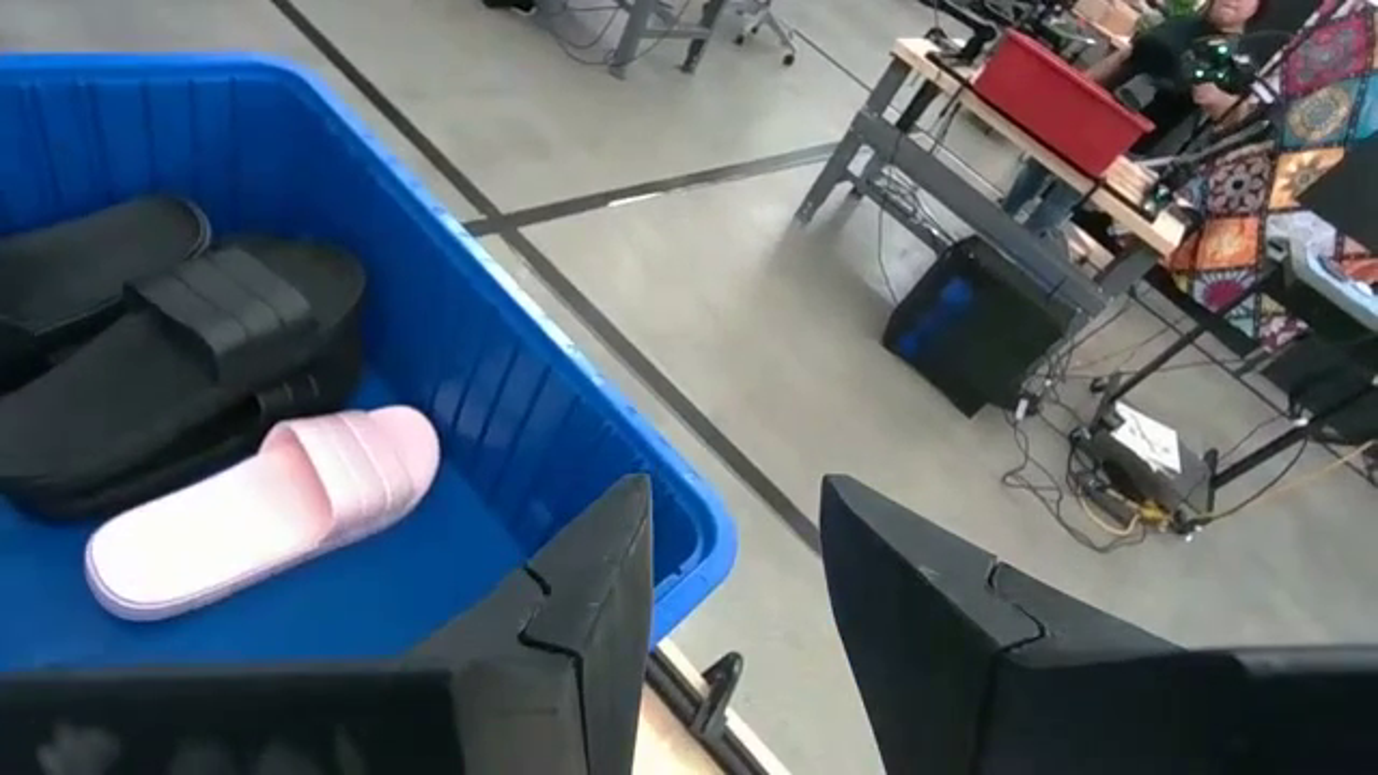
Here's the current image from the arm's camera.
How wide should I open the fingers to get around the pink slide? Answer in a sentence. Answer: The true width of the pink slide is 81 millimeters.
